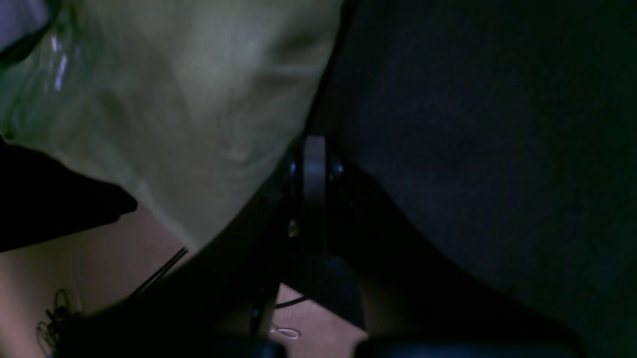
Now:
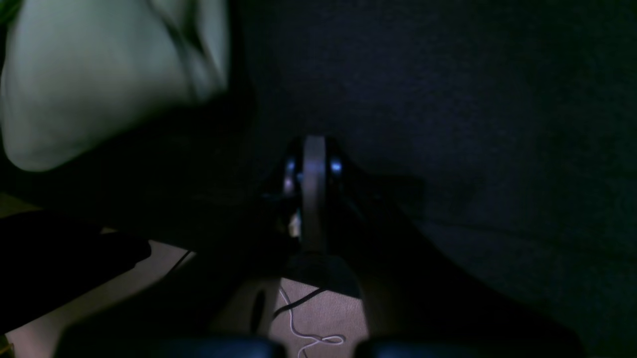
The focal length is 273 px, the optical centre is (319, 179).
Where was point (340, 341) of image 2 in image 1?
[295, 337]
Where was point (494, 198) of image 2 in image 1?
[570, 317]
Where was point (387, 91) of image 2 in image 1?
[506, 192]
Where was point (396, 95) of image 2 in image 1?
[514, 198]
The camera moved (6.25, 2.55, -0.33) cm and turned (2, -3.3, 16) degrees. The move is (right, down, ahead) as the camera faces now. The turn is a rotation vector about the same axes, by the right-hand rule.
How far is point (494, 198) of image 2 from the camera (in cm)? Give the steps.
Same point in image 1: (570, 317)
Lens distortion: small
Without the rotation = (570, 317) rotated by (-2, 3.3, -16) degrees = (637, 255)
Shift in x = 637 - 494 = 143 px
Pixels from centre = 637 - 319 = 318 px
Depth = (focal length · move right - pixels from centre · move ahead) / shift = (273 · 6.25 - 318 · (-0.33)) / 143 = (1706.25 - (-104.94)) / 143 = 1811.19 / 143 = 12.7 cm
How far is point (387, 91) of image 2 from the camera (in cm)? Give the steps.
Same point in image 1: (506, 192)
Lens distortion: small
Without the rotation = (506, 192) rotated by (-2, 3.3, -16) degrees = (527, 146)
Shift in x = 527 - 387 = 140 px
Pixels from centre = 527 - 319 = 208 px
Depth = (focal length · move right - pixels from centre · move ahead) / shift = (273 · 6.25 - 208 · (-0.33)) / 140 = (1706.25 - (-68.64)) / 140 = 1774.89 / 140 = 12.7 cm
